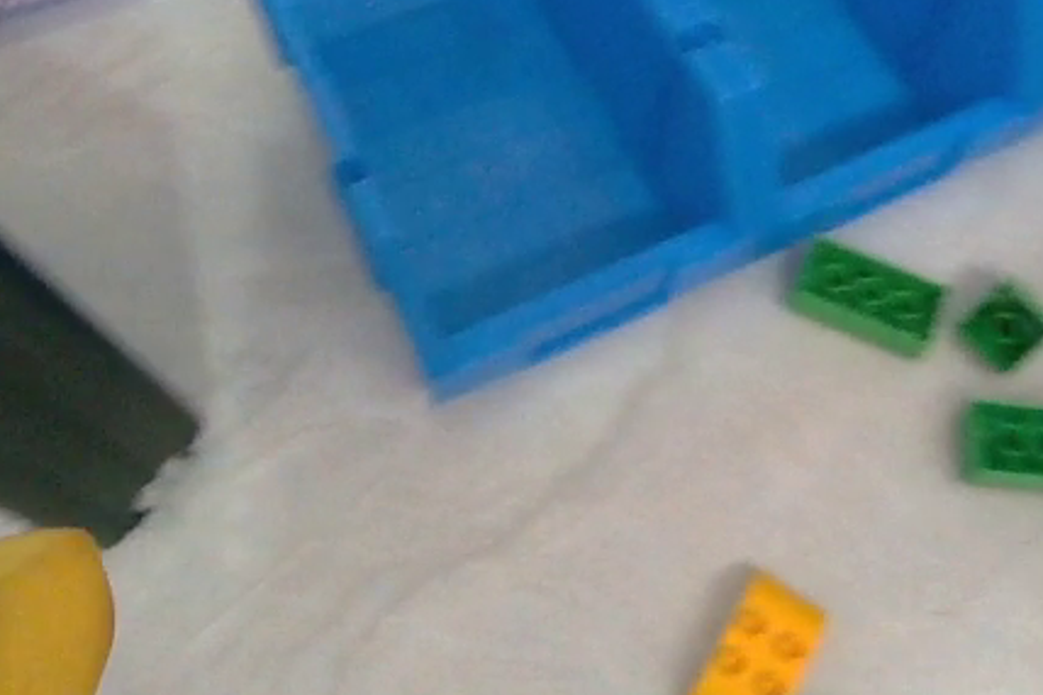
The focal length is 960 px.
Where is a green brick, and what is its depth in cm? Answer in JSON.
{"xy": [859, 293], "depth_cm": 43.4}
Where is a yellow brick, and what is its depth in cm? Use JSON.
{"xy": [749, 684], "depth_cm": 35.3}
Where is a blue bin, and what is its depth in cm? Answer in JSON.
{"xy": [629, 20], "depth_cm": 41.4}
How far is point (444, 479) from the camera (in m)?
0.407
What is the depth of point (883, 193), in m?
0.444
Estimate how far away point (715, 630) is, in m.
0.379
